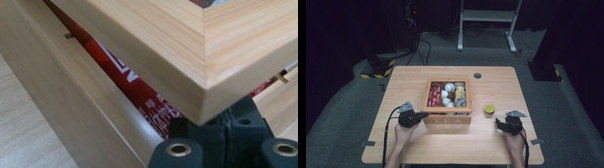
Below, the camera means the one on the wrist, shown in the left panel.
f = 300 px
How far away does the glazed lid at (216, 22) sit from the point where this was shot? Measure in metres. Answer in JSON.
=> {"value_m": 0.076}
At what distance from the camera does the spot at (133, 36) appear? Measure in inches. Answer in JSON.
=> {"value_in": 2.8}
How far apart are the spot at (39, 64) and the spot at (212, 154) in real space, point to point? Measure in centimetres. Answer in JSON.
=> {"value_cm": 9.3}
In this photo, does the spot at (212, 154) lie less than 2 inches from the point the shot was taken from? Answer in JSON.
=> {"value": false}
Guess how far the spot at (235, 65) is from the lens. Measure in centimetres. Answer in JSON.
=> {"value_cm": 6.5}
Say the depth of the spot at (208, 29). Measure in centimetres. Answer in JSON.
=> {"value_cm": 7.4}
